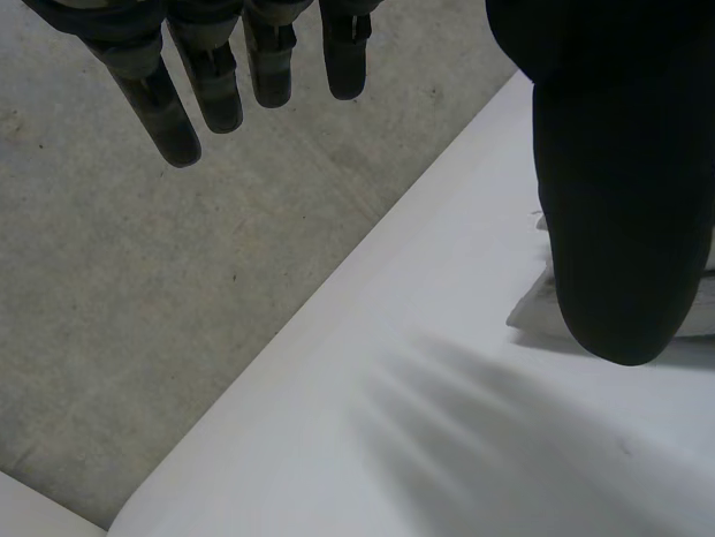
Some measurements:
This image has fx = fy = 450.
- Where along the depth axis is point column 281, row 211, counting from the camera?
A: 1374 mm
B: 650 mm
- B
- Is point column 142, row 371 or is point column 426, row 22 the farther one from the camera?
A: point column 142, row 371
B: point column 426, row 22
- B
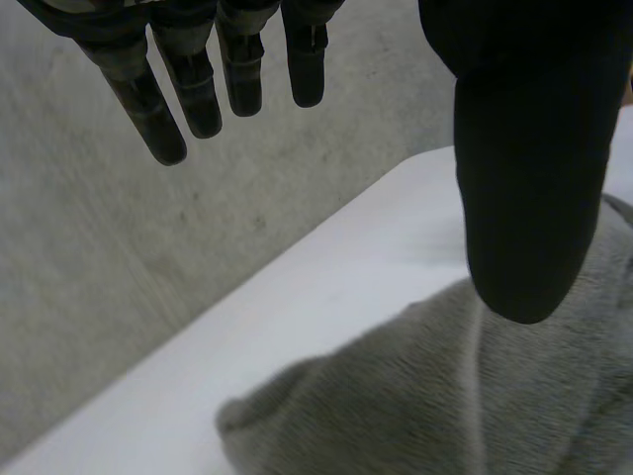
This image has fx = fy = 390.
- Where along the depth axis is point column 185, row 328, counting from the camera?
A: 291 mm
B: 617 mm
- B
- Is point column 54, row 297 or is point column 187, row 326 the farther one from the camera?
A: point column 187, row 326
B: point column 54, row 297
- A
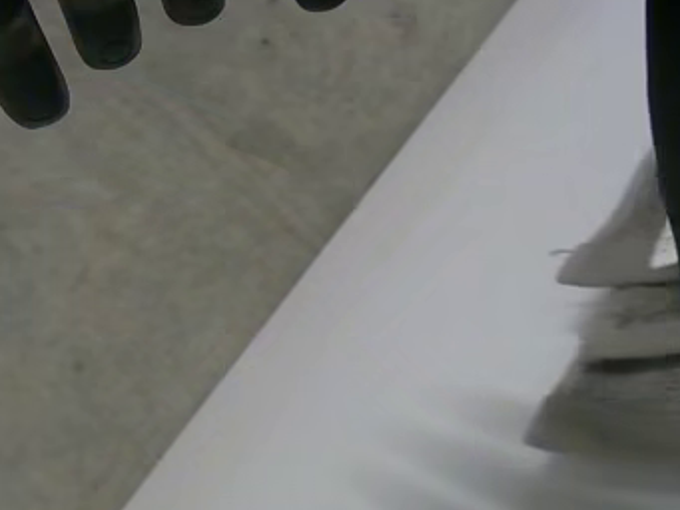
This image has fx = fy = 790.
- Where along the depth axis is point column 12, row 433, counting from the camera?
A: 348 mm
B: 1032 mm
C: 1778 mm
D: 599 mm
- D
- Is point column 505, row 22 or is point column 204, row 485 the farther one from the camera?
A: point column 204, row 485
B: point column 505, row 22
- B
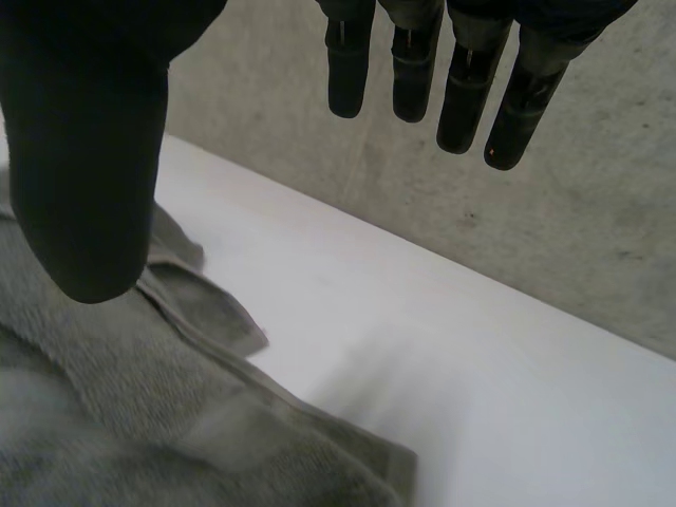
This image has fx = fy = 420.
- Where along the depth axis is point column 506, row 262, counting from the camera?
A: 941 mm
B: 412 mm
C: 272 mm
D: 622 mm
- D
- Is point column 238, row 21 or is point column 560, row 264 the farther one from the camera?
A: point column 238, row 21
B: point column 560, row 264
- A
